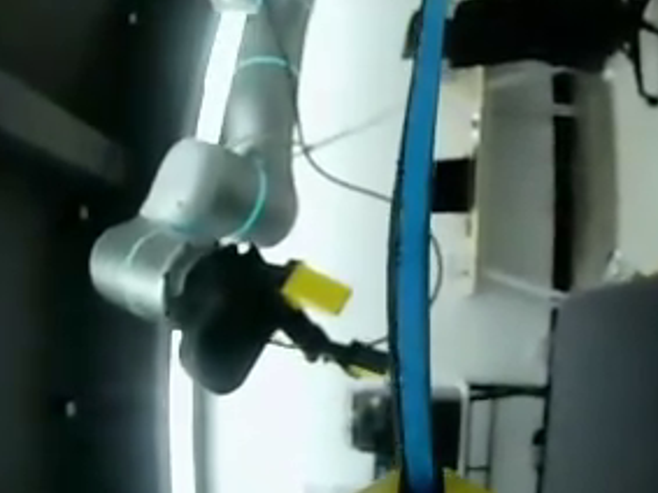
For this image, is the surface at (398,98) less than 5 feet away from the camera? (Y/N)
Answer: N
Q: distance between the surface at (22,461) and the surface at (454,101)? Round it.
Answer: roughly 12 feet
Find the depth of the surface at (463,373). Round it.
Answer: About 10 feet.
Distance of the surface at (22,461) from the lens? Round it.
Answer: Roughly 8 feet.
Is the surface at (68,105) out past 7 feet from the camera? (Y/N)
Answer: Y
